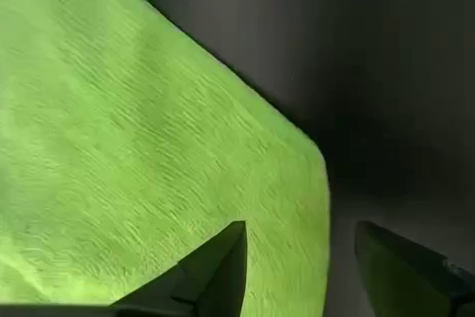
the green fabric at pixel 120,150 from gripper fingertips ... 0.083 metres
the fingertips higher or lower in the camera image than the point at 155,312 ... higher
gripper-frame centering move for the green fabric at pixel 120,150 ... 0.073 metres to the left, 0.023 metres up
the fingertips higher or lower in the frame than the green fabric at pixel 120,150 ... lower
